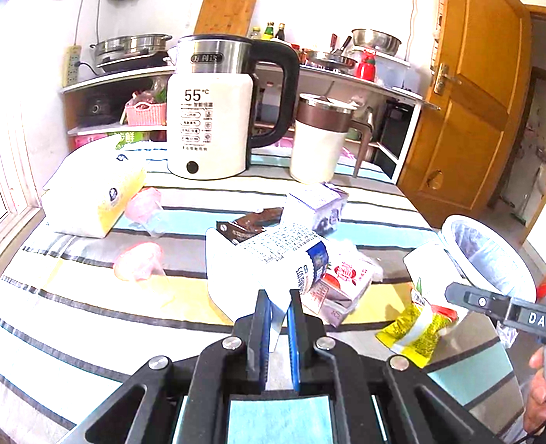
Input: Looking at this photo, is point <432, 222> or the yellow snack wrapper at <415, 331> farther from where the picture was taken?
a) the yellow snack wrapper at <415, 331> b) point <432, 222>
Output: b
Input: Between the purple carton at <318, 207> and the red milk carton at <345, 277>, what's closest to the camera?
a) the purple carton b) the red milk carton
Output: b
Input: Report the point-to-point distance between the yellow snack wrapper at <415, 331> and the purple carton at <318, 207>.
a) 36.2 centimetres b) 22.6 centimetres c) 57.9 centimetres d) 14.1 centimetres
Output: d
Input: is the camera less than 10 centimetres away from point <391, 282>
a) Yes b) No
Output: b
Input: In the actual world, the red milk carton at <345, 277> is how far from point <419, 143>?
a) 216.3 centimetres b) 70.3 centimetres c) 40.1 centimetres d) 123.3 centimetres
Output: d
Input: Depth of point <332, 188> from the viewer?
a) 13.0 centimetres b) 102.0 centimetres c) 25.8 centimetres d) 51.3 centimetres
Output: c
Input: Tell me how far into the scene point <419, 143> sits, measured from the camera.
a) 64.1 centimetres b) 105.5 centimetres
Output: b
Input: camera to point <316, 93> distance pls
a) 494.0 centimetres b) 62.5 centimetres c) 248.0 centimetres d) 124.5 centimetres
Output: d
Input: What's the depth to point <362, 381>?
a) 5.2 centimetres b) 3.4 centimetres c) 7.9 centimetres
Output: a
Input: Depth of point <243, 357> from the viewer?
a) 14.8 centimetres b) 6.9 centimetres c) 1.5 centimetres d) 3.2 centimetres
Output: b
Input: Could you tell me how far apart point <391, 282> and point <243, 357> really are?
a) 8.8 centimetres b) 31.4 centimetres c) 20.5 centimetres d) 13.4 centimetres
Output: c
